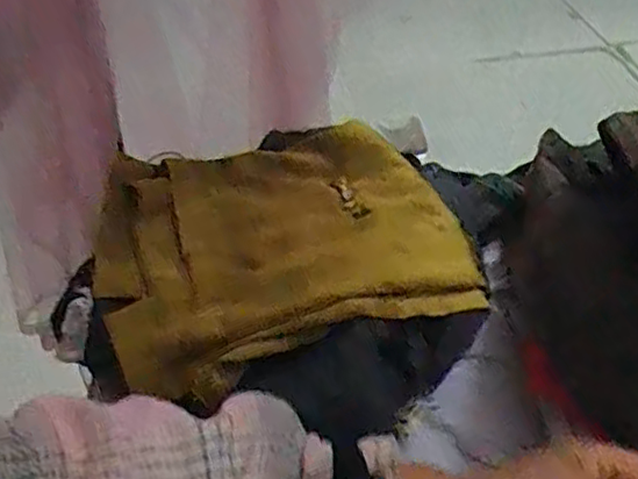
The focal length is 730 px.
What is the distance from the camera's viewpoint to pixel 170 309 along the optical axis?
1.968 feet

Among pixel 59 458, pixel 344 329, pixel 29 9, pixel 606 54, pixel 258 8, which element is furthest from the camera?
pixel 606 54

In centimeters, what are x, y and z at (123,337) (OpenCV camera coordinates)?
(-16.2, 8.2, 60.8)

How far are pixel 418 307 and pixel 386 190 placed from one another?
0.487ft

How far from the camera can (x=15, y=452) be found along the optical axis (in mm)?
306

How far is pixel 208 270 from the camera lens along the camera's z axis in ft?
2.01

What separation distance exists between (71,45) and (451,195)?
379mm

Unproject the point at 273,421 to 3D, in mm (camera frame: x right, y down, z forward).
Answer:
(-23, 91, 365)

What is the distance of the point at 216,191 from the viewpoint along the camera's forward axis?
662 millimetres

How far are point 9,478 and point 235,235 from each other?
35.3 centimetres

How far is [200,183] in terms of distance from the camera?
26.12 inches

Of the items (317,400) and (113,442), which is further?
(317,400)

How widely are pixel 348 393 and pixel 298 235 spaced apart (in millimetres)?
165

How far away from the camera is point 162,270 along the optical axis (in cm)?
63.9

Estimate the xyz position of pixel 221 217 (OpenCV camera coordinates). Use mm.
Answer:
(-86, -19, 644)

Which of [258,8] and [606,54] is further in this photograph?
[606,54]

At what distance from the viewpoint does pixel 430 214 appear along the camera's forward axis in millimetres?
631

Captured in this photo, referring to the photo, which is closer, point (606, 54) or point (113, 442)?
point (113, 442)

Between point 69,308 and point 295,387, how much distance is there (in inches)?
9.10

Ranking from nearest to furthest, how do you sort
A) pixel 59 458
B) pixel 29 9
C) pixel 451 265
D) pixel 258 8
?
pixel 59 458 → pixel 29 9 → pixel 451 265 → pixel 258 8

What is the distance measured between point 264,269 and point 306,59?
462 mm

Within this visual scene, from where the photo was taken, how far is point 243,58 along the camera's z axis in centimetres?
87.3

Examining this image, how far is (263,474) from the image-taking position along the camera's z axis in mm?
347
